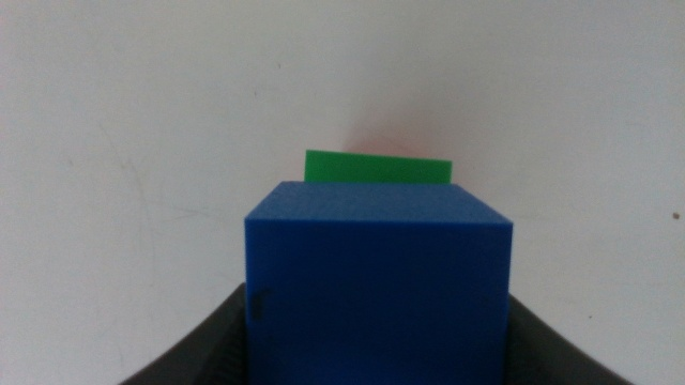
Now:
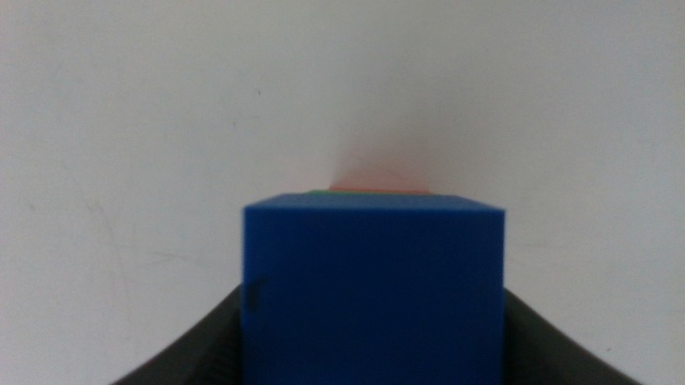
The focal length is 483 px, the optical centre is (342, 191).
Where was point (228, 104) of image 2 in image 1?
[251, 75]
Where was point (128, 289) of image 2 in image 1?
[155, 240]
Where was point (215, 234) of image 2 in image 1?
[235, 194]
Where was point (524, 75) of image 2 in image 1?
[525, 58]
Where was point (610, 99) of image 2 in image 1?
[603, 84]
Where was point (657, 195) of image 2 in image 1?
[643, 174]
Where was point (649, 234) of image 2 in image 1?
[633, 210]
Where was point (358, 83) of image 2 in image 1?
[370, 61]
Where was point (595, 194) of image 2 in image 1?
[585, 171]
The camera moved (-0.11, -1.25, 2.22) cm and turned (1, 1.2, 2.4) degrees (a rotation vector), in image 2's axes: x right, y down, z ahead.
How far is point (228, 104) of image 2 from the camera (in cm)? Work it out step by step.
In image 1: (251, 75)
Lens distortion: small
Corrected for the turn = (251, 75) rotated by (-1, -1.2, -2.4) degrees = (236, 88)
Shift in y = 88 - 104 = -16 px
Pixels from centre = 88 - 191 = -103 px
Depth = (focal length × move down - pixels from centre × move ahead) / shift = (483 × (-1.25) - (-103) × 2.22) / (-16) = (-603.75 - (-228.66)) / (-16) = -375.09 / (-16) = 23.4 cm
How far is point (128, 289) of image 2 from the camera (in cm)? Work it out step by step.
In image 1: (155, 240)
Lens distortion: small
Corrected for the turn = (155, 240) rotated by (-1, -1.2, -2.4) degrees = (145, 257)
Shift in y = 257 - 289 = -32 px
Pixels from centre = 257 - 191 = 66 px
Depth = (focal length × move down - pixels from centre × move ahead) / shift = (483 × (-1.25) - 66 × 2.22) / (-32) = (-603.75 - 146.52) / (-32) = -750.27 / (-32) = 23.4 cm
